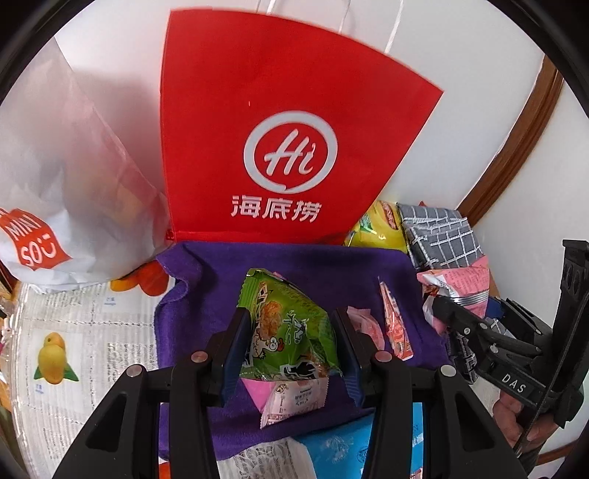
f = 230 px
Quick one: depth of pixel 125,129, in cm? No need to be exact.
Around 19 centimeters.
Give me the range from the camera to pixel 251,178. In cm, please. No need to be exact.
Looks like 20 centimeters.
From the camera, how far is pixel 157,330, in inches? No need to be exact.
It's 7 inches away.
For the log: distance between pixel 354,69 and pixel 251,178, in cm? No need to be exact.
Roughly 13 centimeters in a straight line.
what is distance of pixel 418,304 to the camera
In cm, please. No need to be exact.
Depth: 29 centimeters.
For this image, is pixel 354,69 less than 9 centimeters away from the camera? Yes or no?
No
